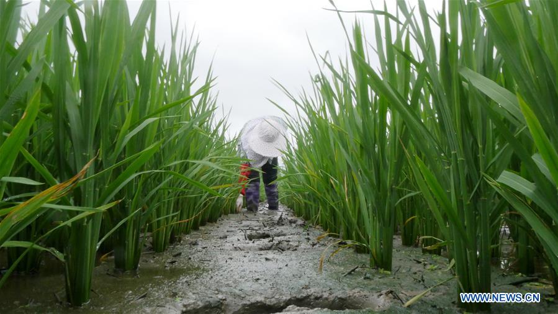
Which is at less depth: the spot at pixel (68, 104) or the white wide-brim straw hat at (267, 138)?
The spot at pixel (68, 104)
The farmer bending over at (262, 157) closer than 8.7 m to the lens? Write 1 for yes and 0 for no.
1
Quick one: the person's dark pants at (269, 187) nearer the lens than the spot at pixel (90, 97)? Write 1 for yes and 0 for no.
0
